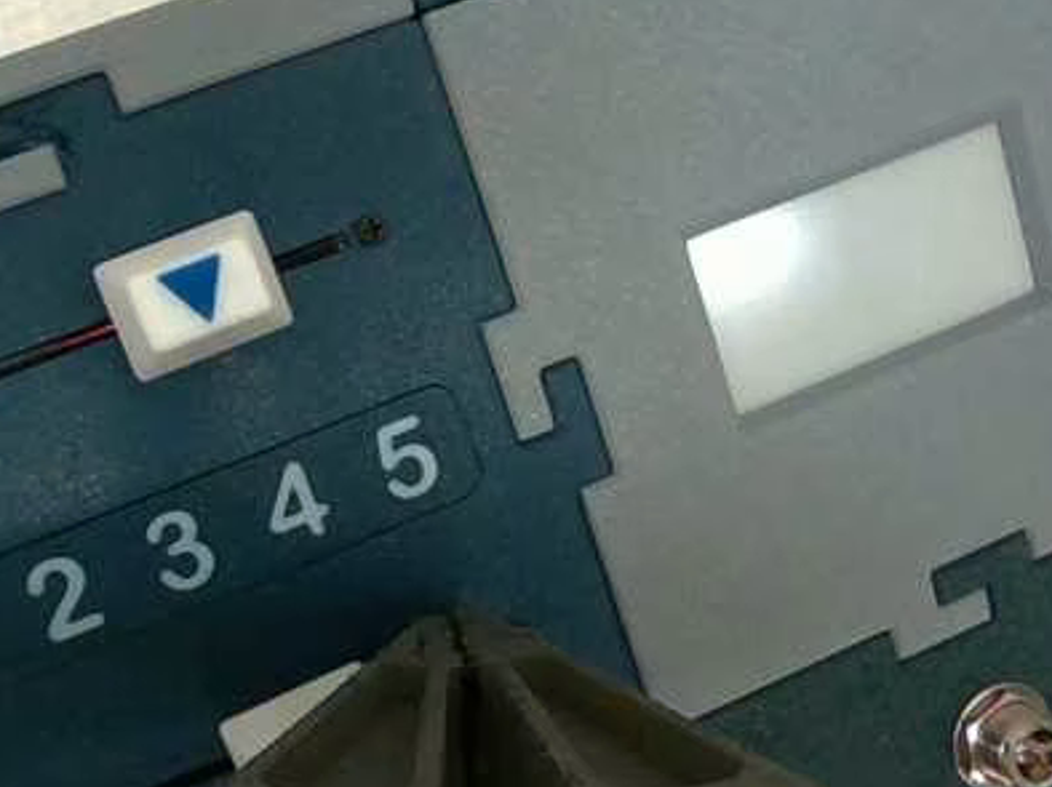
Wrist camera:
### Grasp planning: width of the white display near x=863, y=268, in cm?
Just about 2.5cm.

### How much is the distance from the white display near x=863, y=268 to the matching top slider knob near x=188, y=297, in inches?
Around 3.6in, point to point.

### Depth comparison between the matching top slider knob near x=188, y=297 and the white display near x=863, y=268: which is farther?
The white display sits farther back.

